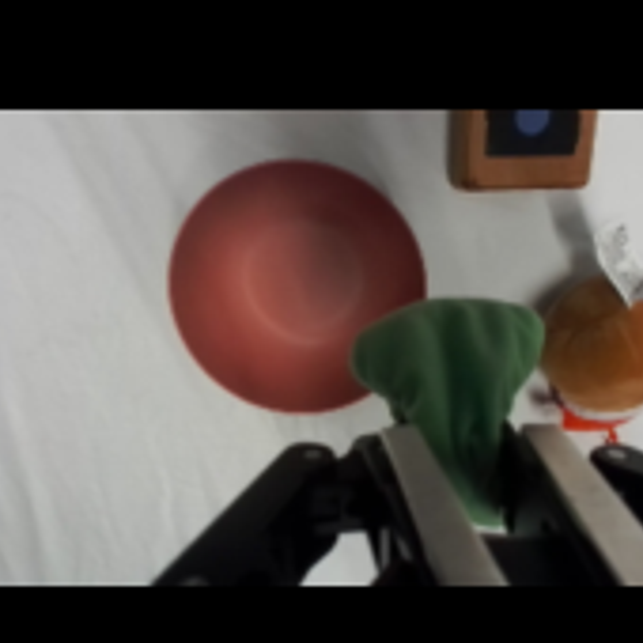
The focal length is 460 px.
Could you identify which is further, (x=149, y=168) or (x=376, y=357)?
(x=149, y=168)

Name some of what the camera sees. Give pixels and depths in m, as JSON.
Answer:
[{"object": "pink bowl", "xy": [296, 281], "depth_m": 0.364}, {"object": "green triangle", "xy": [455, 383], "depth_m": 0.126}]

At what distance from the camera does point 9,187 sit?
36.0cm

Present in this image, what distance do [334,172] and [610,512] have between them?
0.250 m

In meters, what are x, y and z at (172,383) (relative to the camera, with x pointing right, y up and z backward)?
(-0.126, -0.054, -0.395)

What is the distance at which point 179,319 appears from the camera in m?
0.318

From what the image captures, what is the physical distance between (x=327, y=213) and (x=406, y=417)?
0.801ft

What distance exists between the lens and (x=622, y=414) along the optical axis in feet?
1.106

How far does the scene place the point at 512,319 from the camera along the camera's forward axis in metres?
0.134

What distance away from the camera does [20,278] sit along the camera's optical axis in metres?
0.377

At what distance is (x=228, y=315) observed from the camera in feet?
1.173

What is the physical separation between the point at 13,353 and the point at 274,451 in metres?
0.228

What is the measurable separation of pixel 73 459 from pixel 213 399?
142 millimetres

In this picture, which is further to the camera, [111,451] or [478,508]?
[111,451]

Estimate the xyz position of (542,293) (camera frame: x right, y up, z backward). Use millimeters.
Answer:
(177, 23, -356)

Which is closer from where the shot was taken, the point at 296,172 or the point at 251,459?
the point at 296,172

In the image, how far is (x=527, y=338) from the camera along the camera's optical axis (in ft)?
0.434

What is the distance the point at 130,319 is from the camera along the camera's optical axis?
382 mm
